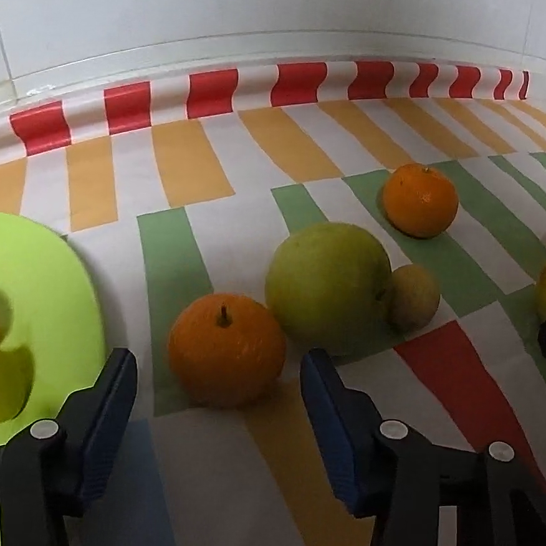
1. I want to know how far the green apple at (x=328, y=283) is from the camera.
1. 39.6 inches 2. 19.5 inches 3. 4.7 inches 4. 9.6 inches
3
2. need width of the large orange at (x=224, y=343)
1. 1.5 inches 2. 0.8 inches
1
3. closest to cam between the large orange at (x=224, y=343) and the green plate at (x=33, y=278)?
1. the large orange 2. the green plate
1
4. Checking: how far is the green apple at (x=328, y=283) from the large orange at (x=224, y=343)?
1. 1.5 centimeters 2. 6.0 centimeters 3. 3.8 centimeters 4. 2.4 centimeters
3
